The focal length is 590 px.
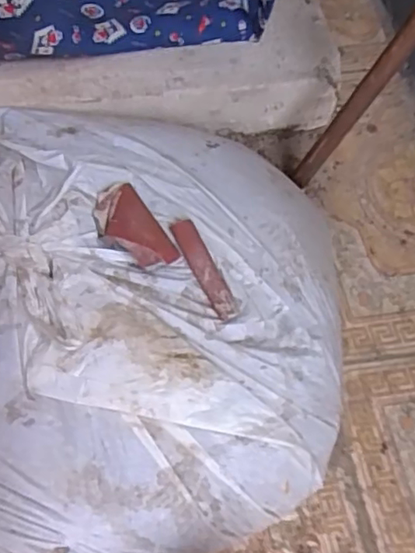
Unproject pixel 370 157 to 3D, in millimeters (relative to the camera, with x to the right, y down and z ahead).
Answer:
(203, -156, 781)

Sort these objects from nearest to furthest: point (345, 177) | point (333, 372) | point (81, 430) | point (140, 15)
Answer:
point (81, 430) → point (333, 372) → point (140, 15) → point (345, 177)

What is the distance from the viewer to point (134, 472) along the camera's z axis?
0.49m

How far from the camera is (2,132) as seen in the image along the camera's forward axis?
1.962ft

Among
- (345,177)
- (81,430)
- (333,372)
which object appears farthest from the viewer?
(345,177)

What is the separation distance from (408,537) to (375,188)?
388mm

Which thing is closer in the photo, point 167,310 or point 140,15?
point 167,310

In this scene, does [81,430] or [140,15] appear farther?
[140,15]

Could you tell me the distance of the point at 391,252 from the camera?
730 millimetres

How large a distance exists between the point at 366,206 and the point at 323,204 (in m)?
0.05

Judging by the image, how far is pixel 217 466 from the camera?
0.50 meters

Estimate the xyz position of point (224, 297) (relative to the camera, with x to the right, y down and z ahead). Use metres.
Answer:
(0.012, 0.016, 0.542)

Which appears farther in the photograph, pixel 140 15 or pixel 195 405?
pixel 140 15

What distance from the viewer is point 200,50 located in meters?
0.69

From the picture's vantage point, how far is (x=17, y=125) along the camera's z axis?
610 millimetres

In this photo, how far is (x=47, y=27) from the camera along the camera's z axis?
589 mm

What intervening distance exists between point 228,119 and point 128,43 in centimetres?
15.4

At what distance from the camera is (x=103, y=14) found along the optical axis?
1.954 ft

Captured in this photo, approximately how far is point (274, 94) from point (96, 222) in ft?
0.92

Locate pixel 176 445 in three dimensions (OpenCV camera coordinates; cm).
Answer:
(-2.9, 13.6, 50.4)

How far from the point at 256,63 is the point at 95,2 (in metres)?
0.21

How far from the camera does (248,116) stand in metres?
0.73

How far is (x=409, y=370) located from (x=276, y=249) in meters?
0.21
